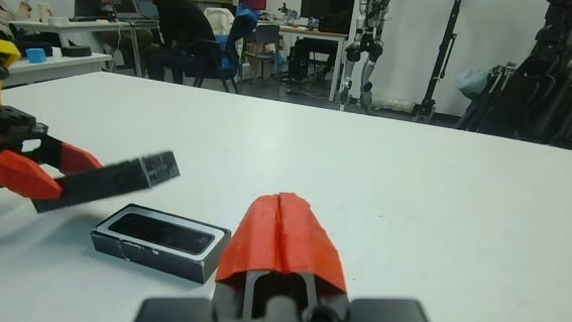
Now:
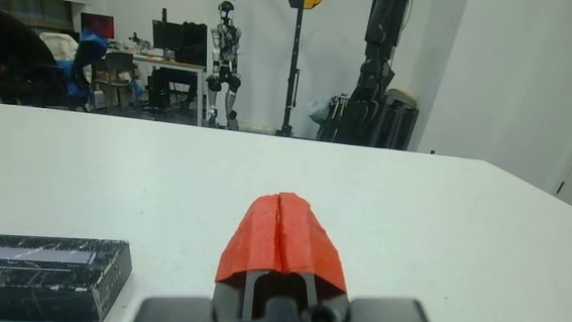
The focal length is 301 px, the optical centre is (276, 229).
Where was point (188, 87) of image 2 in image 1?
[327, 56]
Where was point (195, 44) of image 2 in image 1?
[340, 11]
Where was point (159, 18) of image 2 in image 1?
out of view
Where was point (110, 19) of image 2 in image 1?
out of view
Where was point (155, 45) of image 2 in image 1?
[302, 15]
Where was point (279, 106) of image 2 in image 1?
[424, 77]
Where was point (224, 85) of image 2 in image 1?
[364, 54]
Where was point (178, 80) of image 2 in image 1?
[318, 49]
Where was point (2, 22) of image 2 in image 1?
[175, 1]
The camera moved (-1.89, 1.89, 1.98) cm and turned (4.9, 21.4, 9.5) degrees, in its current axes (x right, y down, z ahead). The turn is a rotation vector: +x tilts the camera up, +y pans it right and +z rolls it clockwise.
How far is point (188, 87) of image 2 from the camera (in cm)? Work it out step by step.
Match in image 1: (327, 56)
Lens distortion: small
Corrected for the turn = (327, 56) rotated by (-4.9, -21.4, -9.5) degrees = (187, 89)
Disparity in y = 89 - 87 = 2 px, too small to triangulate
Depth by eye ~ 369.0 cm
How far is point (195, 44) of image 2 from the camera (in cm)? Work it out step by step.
Match in image 1: (340, 11)
Lens distortion: small
Corrected for the turn = (340, 11) rotated by (-4.9, -21.4, -9.5) degrees = (193, 48)
Disparity in y = 48 - 44 = 4 px, too small to triangulate
Depth by eye ~ 327.3 cm
